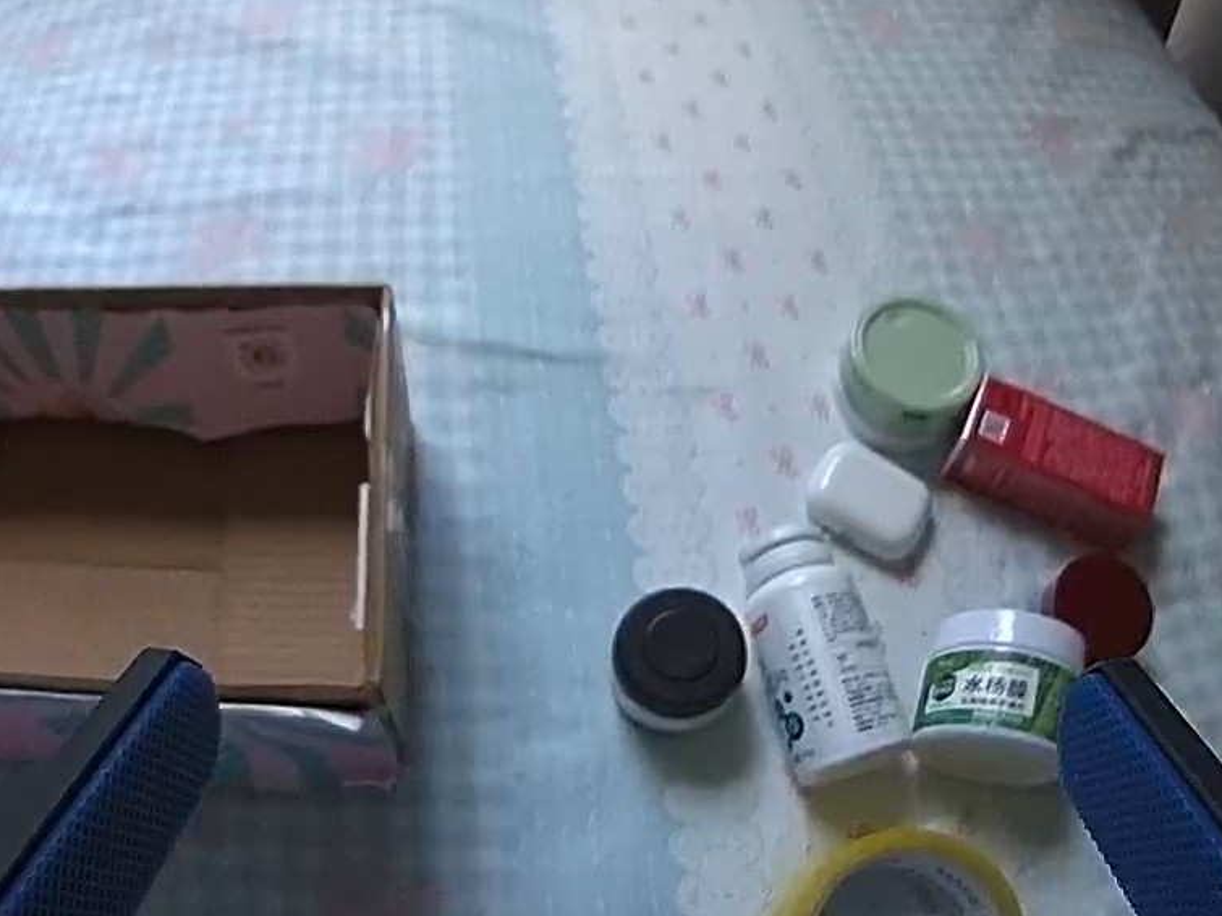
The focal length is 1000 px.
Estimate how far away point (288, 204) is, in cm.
53.5
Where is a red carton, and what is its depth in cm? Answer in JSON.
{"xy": [1049, 455], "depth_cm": 44.6}
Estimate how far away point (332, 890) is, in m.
0.345
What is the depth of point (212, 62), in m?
0.597
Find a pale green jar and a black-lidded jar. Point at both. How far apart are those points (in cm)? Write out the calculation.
Pale green jar: at (910, 358), depth ≈ 47.1 cm
Black-lidded jar: at (677, 657), depth ≈ 37.6 cm
Offset in the image plane ≈ 16.5 cm
Depth offset = 47.1 - 37.6 = 9.5 cm
Total distance = √(offset in the image plane² + depth offset²) = √(16.5² + 9.5²) = 19.0 cm
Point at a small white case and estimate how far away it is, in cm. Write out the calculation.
Pixel: (866, 504)
Opposite edges: (813, 471), (927, 540)
Size in the image = √((927 - 813)² + (540 - 471)²) = 133 px
True size ≈ 6.3 cm
Distance = focal length × true size / size in the image = 1000 × 6.3 / 133 = 47.4 cm
